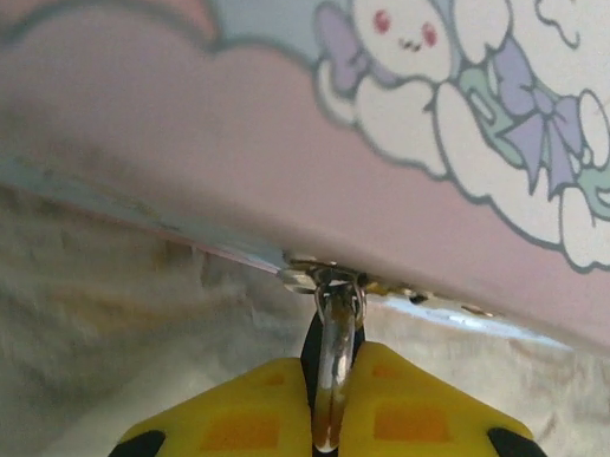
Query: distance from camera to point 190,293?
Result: Approx. 0.11 m.
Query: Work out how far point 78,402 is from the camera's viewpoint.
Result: Approx. 0.10 m.
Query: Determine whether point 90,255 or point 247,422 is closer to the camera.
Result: Point 247,422.
